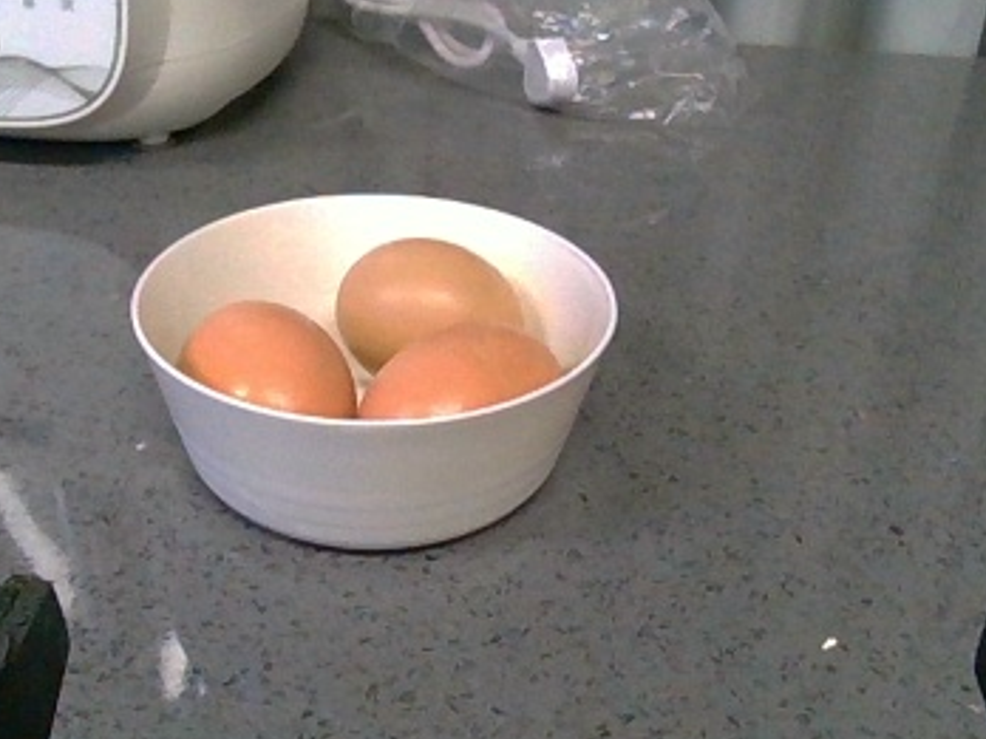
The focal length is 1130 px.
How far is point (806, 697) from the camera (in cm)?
23.3
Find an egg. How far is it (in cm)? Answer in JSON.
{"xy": [259, 352], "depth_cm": 26.7}
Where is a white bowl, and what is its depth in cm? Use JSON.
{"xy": [341, 485], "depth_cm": 24.6}
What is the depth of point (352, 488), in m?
0.246
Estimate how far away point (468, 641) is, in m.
0.245
